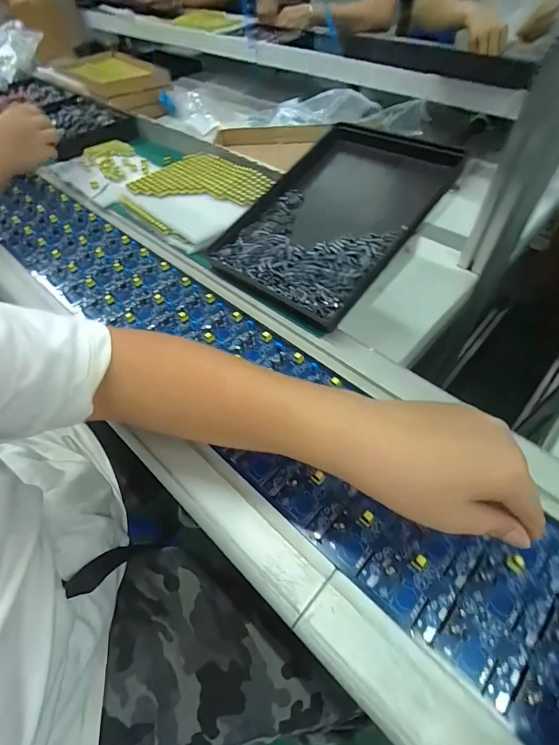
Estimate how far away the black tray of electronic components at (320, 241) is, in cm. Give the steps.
Opposite edges: (414, 137), (275, 305)
True size ~ 27.8 cm
Size in pixels = sqrt((414 - 275)**2 + (305 - 137)**2) = 218 px
Focal length ~ 360 px
Distance = focal length * true size / size in pixels = 360 * 27.8 / 218 = 45.9 cm
